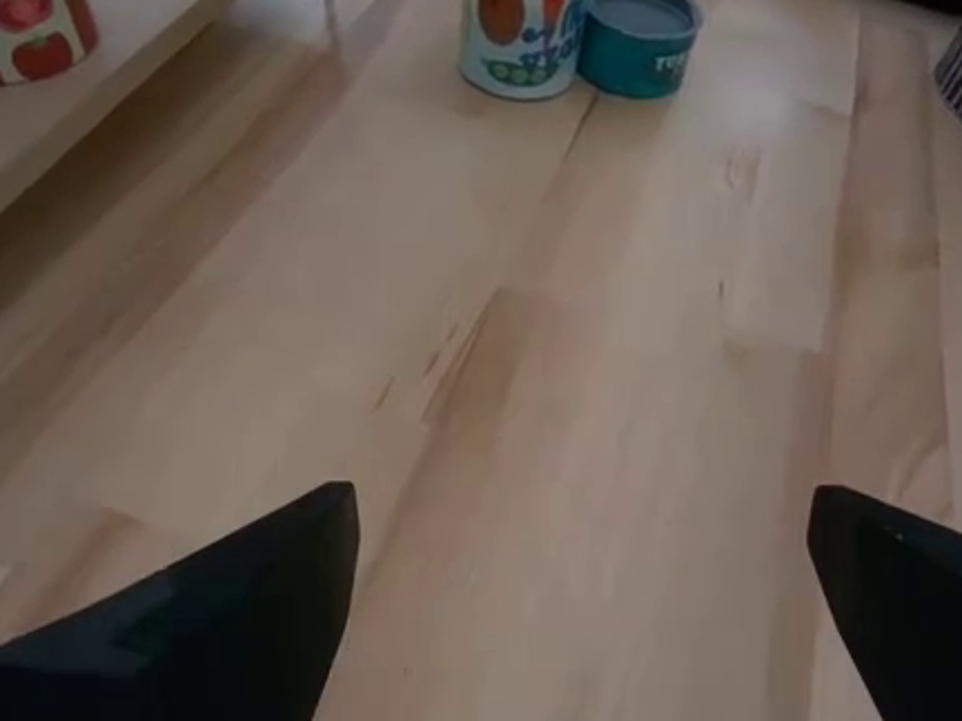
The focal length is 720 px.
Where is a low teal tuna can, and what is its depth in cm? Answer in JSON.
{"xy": [653, 50], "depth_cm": 37.0}
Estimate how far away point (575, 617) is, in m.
0.22
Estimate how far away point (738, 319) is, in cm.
30.7
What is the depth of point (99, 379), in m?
0.25
